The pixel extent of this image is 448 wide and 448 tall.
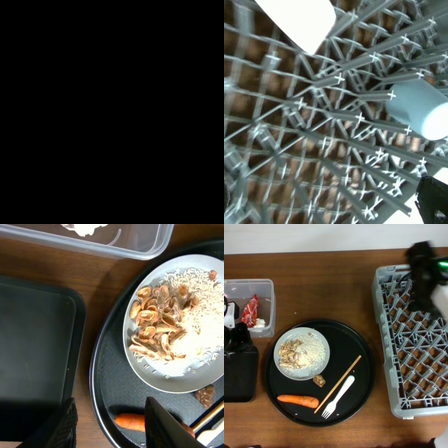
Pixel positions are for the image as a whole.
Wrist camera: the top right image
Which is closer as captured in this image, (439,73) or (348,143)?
(348,143)

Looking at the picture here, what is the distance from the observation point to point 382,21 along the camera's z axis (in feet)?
1.107

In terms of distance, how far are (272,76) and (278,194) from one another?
0.174 metres

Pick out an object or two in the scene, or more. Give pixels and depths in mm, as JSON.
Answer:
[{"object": "grey rack", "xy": [312, 124], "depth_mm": 304}, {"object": "blue cup", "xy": [418, 111], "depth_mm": 277}]

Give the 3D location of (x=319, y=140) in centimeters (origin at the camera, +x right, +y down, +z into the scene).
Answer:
(-2.3, 3.9, 27.8)

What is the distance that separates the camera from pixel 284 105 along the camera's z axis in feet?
0.913

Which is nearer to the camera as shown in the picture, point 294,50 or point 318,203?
point 294,50

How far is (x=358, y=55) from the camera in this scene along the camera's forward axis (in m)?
0.327

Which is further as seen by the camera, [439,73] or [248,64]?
[439,73]

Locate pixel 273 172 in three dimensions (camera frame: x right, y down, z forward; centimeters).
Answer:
(-9.0, 8.6, 28.6)

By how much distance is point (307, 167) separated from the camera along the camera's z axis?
31.2 centimetres

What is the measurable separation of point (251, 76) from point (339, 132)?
0.155m

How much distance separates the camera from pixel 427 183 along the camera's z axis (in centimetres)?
9.1

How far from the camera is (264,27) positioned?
26.4 centimetres

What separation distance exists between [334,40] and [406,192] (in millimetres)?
297

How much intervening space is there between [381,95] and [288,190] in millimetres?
196

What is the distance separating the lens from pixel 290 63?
0.282 m

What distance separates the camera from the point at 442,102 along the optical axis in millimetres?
267
